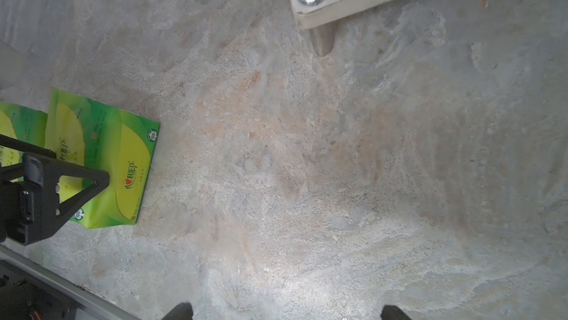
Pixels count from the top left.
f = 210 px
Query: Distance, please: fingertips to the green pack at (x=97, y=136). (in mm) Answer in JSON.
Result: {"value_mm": 285}
